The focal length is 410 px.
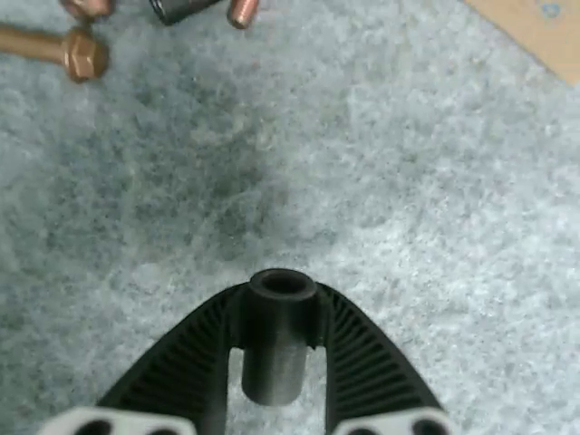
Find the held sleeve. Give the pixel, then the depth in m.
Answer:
(276, 358), 0.114 m

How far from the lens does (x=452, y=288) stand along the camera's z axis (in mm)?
183

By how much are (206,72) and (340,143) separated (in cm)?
6.4

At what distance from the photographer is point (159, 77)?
0.167 metres

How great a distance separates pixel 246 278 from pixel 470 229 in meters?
0.103

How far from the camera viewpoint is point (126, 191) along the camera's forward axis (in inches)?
6.30

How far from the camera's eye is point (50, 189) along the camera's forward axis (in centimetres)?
15.5

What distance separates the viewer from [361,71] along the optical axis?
0.185 m

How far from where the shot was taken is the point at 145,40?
0.549 ft

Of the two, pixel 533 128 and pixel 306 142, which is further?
pixel 533 128

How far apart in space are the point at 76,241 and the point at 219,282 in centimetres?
5.6

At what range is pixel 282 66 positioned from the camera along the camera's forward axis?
0.178m

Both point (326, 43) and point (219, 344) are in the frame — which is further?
point (326, 43)

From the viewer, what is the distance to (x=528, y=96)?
202 millimetres

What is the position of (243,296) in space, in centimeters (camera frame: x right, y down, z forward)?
(-1.6, 2.2, 11.4)

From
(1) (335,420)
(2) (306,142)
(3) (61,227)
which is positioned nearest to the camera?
(1) (335,420)

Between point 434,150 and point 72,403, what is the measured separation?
0.179 m

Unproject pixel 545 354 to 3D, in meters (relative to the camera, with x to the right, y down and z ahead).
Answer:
(0.114, 0.064, 0.190)
